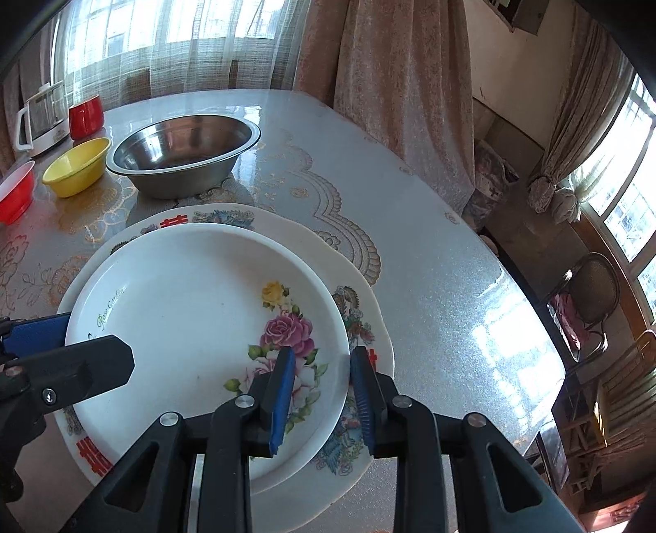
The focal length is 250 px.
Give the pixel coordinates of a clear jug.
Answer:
(40,118)

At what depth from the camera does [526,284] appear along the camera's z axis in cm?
154.7

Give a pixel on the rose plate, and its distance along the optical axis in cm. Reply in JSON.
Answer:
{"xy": [197, 312], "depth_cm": 13.9}

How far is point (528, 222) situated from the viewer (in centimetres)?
144.2

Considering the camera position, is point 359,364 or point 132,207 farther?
point 132,207

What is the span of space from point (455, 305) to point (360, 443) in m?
0.181

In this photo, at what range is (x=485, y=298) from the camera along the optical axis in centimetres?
25.1

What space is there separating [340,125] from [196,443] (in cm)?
57.4

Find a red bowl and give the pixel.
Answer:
[14, 197]

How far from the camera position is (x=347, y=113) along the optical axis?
797 millimetres

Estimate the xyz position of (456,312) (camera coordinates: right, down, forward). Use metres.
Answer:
(0.127, 0.043, 0.224)

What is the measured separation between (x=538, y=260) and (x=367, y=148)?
72.07 inches

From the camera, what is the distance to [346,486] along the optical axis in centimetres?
7.9

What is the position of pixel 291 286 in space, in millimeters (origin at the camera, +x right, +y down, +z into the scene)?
(-21, 12, 147)

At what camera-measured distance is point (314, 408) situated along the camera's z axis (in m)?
0.107

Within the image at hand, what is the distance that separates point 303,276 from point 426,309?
0.429 feet

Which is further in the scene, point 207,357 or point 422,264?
point 422,264

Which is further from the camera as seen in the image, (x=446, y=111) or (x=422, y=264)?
(x=446, y=111)

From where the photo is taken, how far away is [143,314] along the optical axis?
12.4 centimetres

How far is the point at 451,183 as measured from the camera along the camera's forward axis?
118.8cm
